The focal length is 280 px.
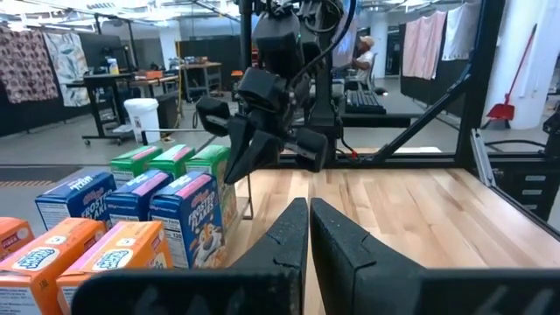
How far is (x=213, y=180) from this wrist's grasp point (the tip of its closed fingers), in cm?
24.6

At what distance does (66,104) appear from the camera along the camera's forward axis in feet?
16.831

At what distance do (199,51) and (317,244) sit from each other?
581.0cm

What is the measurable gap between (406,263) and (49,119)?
6.427m

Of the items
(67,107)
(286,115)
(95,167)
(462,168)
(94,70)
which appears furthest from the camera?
(67,107)

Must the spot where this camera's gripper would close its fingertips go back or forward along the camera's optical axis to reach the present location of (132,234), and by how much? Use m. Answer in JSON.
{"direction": "forward", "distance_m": 0.116}

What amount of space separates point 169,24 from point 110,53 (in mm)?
1505

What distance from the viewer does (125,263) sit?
197mm

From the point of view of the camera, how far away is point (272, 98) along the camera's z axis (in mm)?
329

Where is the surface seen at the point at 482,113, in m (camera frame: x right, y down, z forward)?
(0.489, -0.115, 0.686)

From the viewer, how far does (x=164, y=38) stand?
5.038 meters

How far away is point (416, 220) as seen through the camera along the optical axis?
52.3cm

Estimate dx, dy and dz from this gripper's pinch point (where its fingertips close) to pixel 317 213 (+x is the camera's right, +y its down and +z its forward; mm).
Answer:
(1, -2, -20)

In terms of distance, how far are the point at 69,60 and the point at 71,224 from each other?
6060 millimetres

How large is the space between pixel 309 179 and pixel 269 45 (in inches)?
16.52

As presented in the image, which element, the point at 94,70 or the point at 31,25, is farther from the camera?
the point at 31,25

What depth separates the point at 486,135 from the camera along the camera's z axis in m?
3.696

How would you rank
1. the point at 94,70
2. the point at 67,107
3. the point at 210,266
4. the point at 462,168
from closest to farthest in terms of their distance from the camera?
the point at 210,266
the point at 462,168
the point at 94,70
the point at 67,107

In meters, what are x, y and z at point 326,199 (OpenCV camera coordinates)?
(0.095, 0.086, 0.613)

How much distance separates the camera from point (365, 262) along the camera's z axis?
0.060m

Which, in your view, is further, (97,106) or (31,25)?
(31,25)

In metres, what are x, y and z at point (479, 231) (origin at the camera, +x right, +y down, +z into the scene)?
(0.341, 0.123, 0.485)

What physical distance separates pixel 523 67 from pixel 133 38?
592.0cm

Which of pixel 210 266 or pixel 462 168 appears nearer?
pixel 210 266

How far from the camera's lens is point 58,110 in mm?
5069

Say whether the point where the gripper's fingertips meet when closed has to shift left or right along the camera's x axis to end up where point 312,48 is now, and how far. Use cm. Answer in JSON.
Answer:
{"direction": "right", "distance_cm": 3.6}

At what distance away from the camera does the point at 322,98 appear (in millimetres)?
704
